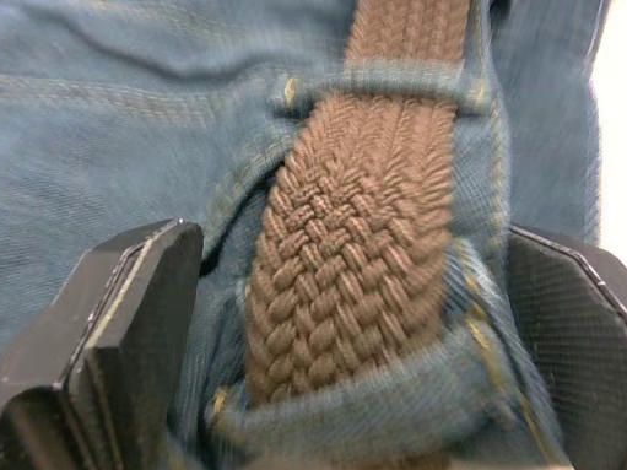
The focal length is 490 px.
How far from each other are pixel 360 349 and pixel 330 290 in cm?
1.1

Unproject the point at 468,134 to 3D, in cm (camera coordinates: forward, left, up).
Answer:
(10.3, -3.4, 2.2)

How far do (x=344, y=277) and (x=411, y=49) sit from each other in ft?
0.224

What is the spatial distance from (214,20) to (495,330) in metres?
0.149

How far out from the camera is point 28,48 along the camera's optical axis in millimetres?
172

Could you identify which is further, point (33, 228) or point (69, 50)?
point (69, 50)

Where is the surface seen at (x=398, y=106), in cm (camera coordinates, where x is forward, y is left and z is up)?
(10.8, -1.9, 2.9)

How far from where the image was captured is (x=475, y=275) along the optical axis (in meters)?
0.085

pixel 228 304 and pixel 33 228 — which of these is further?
pixel 33 228

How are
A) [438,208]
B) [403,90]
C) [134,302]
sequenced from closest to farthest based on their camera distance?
[134,302], [438,208], [403,90]

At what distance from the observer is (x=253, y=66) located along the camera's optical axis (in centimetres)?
15.8

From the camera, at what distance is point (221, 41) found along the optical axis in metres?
0.167

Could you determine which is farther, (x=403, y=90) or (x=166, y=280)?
(x=403, y=90)

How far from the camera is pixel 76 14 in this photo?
18.1 cm

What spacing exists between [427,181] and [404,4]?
62mm

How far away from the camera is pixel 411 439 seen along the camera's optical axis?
2.99 inches

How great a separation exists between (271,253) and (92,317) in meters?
0.034

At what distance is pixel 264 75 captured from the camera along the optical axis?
0.152 m

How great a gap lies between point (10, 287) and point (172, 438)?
63 mm

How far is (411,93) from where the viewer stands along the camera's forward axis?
0.109 metres

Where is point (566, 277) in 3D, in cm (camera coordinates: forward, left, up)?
(7.4, -4.0, -0.7)

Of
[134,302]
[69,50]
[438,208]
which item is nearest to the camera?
[134,302]

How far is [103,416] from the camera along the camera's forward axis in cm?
6.3
